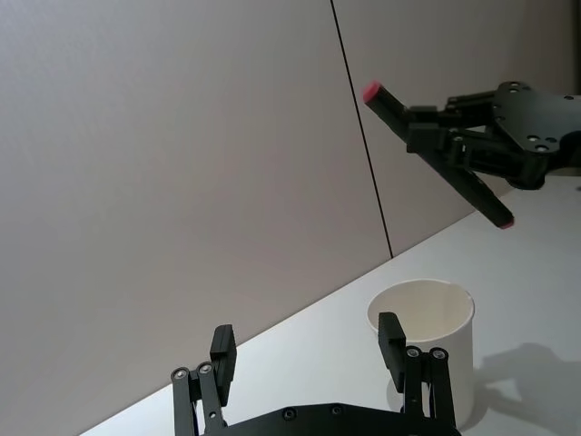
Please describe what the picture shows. A black robot gripper holds a dark stick with reddish ends above a white table with a white cup on it, while your own gripper's fingers are at the bottom of the view.
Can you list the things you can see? White cup, black marker-like stick with red ends, black robot grippers, white table, pale wall
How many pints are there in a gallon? 8 pints
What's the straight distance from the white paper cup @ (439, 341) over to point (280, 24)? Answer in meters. 0.418 m
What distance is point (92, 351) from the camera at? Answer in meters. 0.424 m
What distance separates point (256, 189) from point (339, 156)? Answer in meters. 0.140 m
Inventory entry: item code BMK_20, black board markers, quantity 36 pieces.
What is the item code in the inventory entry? The item code is BMK_20.
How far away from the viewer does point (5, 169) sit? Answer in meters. 0.360 m
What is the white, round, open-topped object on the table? A cup
